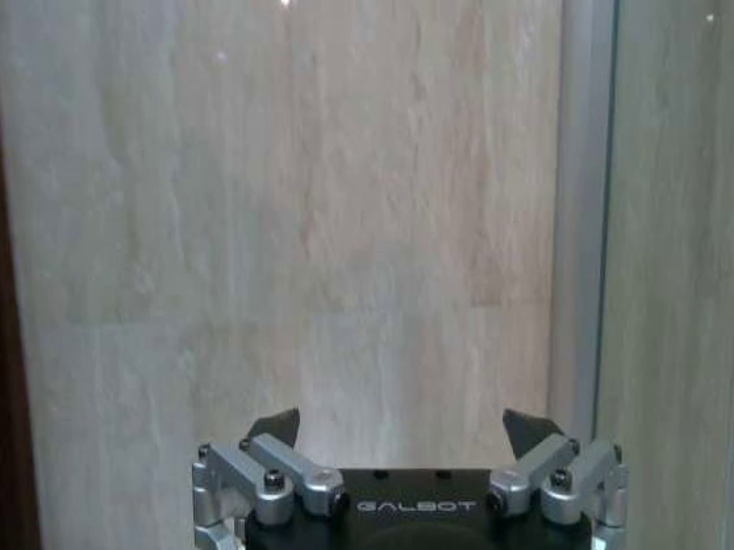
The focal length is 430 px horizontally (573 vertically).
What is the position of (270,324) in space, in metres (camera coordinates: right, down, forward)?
(-0.094, 0.035, 0.417)

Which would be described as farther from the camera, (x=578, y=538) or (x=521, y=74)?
(x=521, y=74)

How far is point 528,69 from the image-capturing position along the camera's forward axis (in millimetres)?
423

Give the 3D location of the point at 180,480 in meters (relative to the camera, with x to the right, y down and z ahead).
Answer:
(-0.183, 0.152, 0.423)

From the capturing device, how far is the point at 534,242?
439mm

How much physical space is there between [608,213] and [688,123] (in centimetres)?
13.7

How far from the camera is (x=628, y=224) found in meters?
0.43

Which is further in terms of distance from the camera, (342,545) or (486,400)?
(486,400)

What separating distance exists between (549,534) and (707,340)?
0.49m

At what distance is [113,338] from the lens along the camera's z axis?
403 millimetres

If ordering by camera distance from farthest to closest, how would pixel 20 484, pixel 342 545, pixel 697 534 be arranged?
pixel 697 534 > pixel 20 484 > pixel 342 545

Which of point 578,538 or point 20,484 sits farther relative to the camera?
point 20,484

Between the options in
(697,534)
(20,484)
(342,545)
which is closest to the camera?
(342,545)

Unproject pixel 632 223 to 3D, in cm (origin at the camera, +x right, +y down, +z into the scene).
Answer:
(27.8, -4.1, 43.5)

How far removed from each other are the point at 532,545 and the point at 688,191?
0.48 m

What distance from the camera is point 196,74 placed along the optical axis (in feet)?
1.28

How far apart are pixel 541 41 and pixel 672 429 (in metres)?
0.36

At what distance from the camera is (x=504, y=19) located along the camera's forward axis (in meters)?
0.42

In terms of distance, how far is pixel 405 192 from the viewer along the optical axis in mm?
420

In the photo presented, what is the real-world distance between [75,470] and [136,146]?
0.779 ft

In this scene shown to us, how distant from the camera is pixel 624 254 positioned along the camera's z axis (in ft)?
1.43

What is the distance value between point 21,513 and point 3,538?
20 millimetres

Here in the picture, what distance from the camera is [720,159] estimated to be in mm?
456
